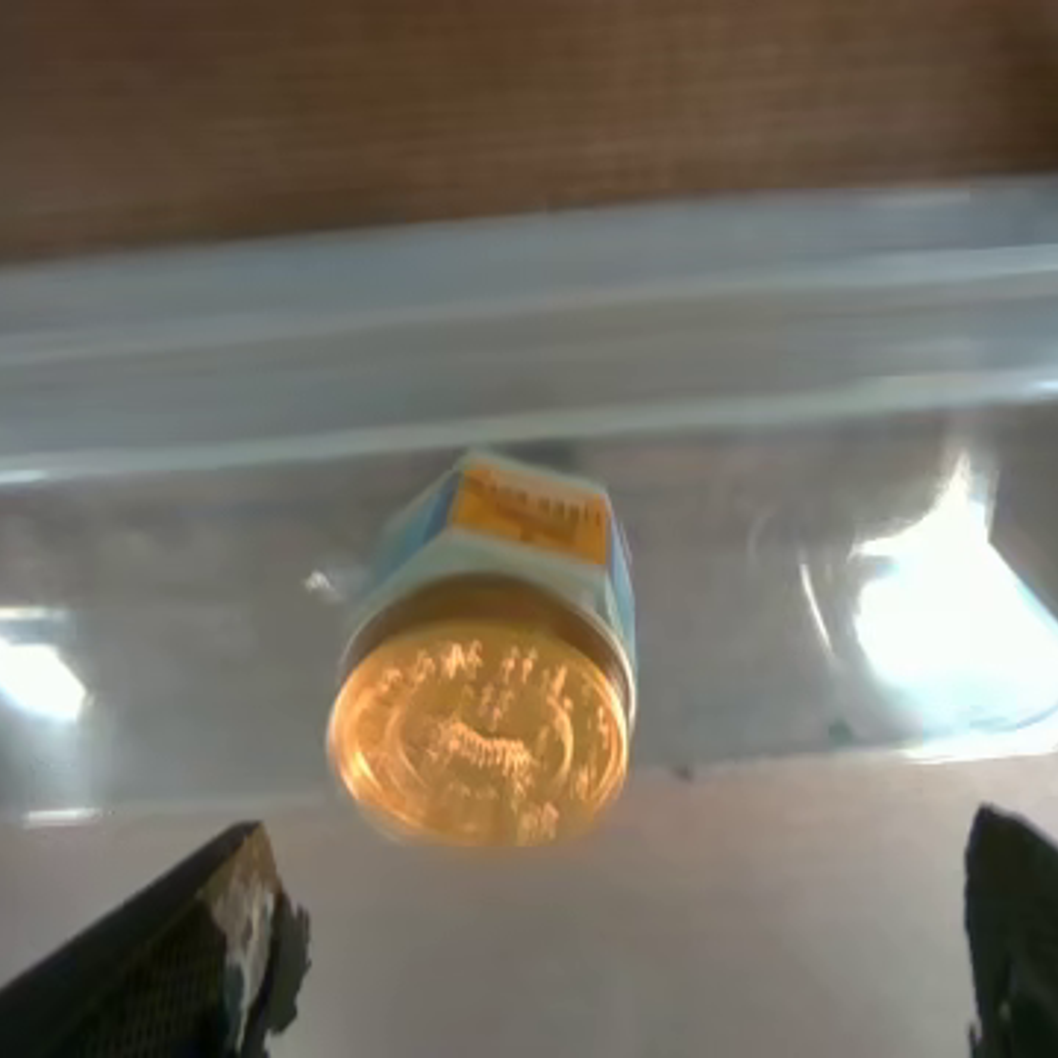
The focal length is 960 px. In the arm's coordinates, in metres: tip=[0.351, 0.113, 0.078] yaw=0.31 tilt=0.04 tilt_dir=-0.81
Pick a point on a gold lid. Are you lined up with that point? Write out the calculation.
Gold lid: at (480, 736)
Where the gripper would land: (581, 697)
Offset right in the picture ≈ -0.013 m
Offset up in the picture ≈ -0.006 m
Picture right, in the arm's axes = (cos(yaw), sin(yaw)) = (cos(0.31), sin(0.31)) = (0.952, 0.305)
Picture up, in the arm's axes = (-sin(yaw), cos(yaw)) = (-0.305, 0.952)
Move = offset right × picture right + offset up × picture up = -0.013 × (0.952, 0.305) + (-0.006) × (-0.305, 0.952) = (-0.011, -0.010) m
New position = tip + move = (0.351, 0.113) + (-0.011, -0.010) = (0.340, 0.103) m
Distance to move = √((-0.011)² + (-0.010)²) = 0.015 m
Lined up (within 0.02 m)? 0.015 < 0.02, so yes
